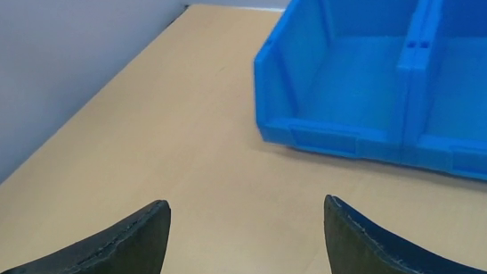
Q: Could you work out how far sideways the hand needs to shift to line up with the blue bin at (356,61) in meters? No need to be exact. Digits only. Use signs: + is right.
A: +0.14
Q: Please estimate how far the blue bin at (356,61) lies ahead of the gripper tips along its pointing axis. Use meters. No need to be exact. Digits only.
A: 0.33
